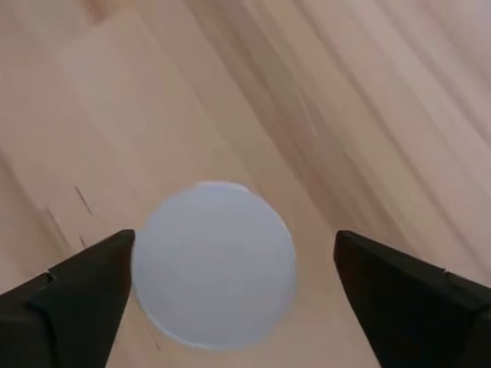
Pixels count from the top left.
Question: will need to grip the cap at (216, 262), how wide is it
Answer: about 45 mm

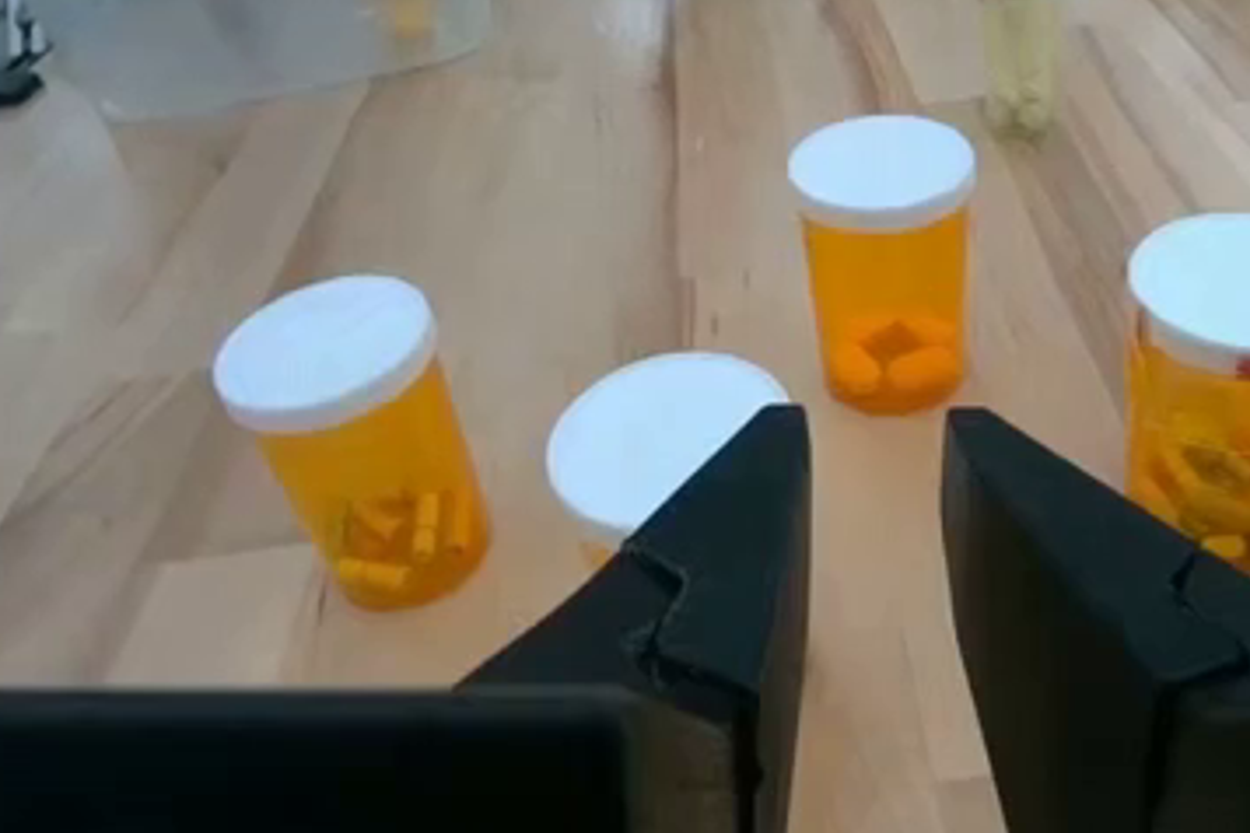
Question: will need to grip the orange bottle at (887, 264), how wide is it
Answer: about 39 mm

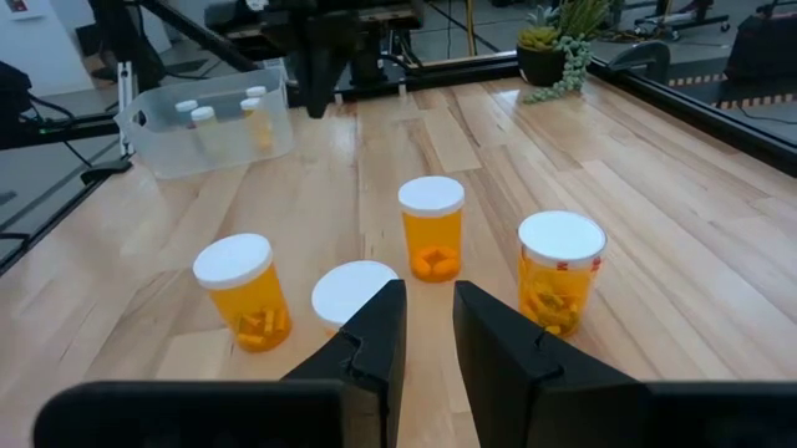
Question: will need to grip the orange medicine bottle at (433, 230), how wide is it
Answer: about 39 mm

